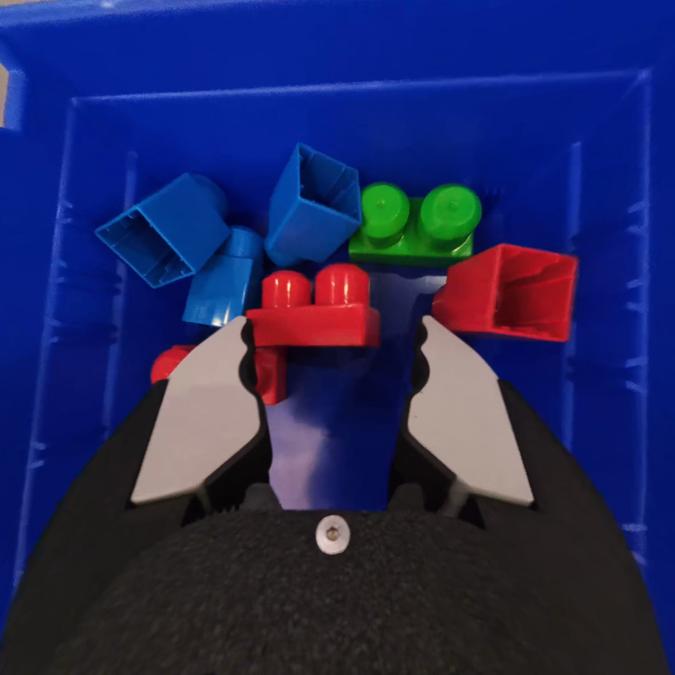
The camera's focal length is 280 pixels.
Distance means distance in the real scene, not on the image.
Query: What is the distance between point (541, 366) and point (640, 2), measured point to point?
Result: That's roughly 11.0 centimetres.
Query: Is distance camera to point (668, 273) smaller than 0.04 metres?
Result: Nope
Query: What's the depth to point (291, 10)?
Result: Looks like 8.1 centimetres.
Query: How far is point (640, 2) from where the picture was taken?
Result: Looks like 7.2 centimetres.
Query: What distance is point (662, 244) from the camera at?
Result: Maybe 7.8 centimetres.
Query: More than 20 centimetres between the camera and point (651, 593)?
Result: Nope
